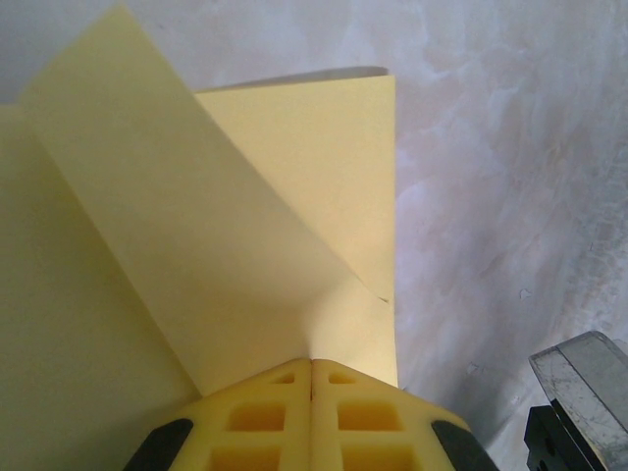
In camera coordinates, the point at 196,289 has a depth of 69mm.
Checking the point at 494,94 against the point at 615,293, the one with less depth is the point at 494,94.
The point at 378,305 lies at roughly 107mm from the camera.
